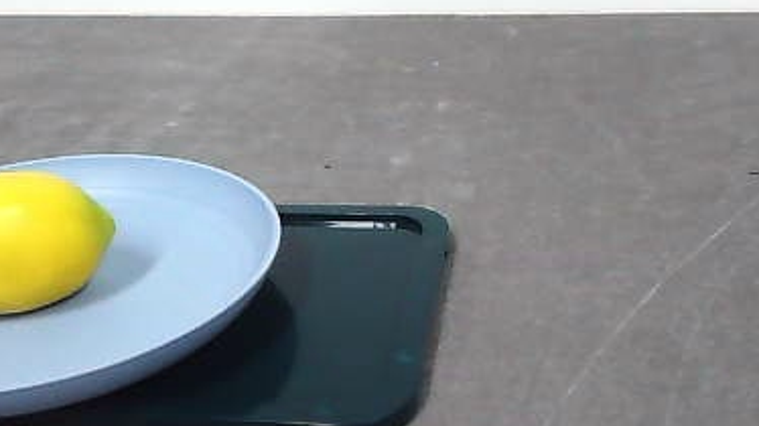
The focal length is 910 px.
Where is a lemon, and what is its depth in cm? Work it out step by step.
Position in the image: (1, 240)
Edge pixels: (4, 173), (4, 313)
Span in pixels = 313 - 173 = 140 px
True span ≈ 5.5 cm
Depth = focal length · true span / span in pixels = 910 · 5.5 / 140 = 35.8 cm
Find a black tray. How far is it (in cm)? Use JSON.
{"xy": [325, 356], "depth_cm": 35.2}
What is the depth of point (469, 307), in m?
0.386
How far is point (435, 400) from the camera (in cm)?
33.6
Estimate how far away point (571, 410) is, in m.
0.328
